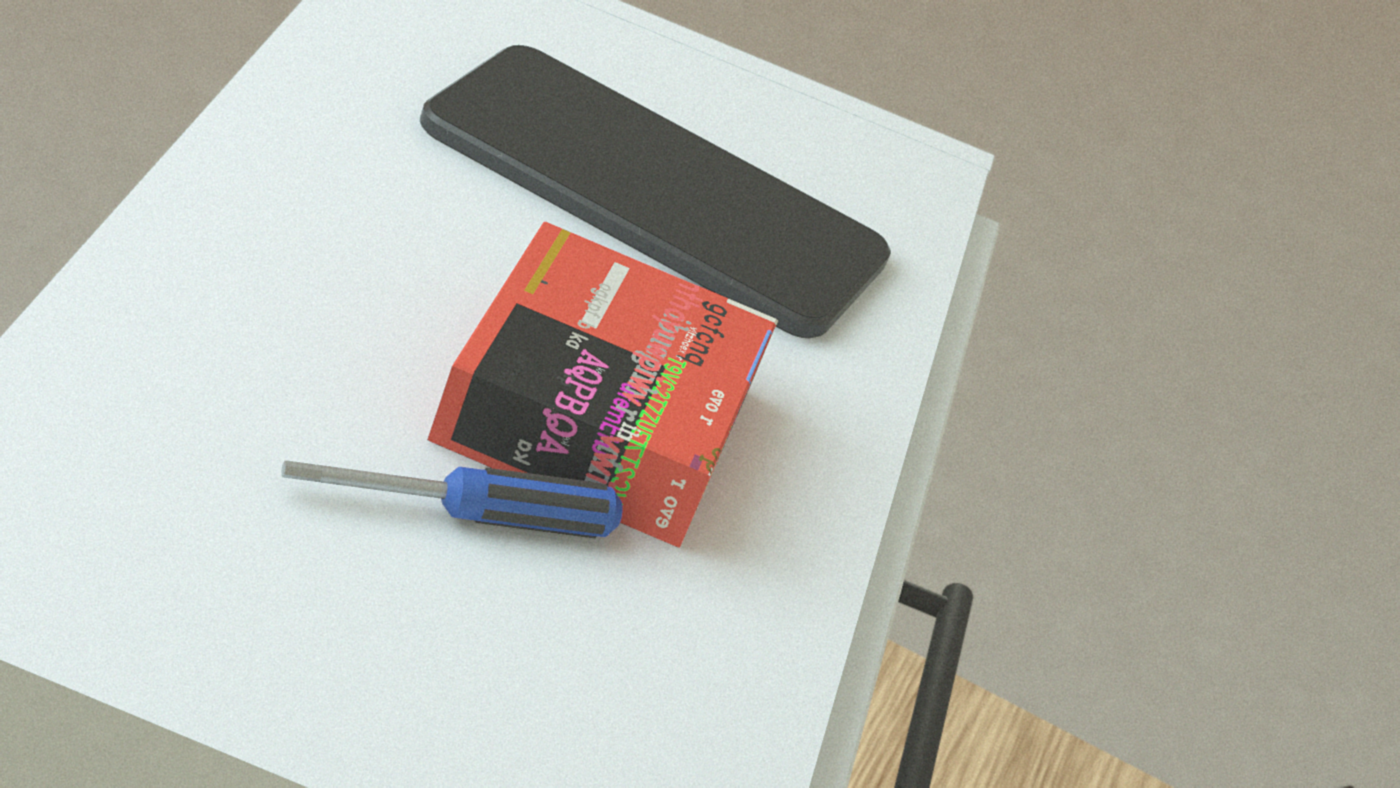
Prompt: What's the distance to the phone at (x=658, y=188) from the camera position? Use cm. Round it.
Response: Roughly 86 cm

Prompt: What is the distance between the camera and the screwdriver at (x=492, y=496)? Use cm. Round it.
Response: Roughly 70 cm

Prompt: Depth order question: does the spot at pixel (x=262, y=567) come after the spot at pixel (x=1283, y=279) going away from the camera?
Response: No

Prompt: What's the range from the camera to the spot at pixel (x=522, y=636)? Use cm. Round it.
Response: Roughly 68 cm

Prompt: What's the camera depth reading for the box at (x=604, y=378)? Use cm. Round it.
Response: Roughly 73 cm

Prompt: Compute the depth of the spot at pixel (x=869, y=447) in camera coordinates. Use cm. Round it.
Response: Roughly 80 cm

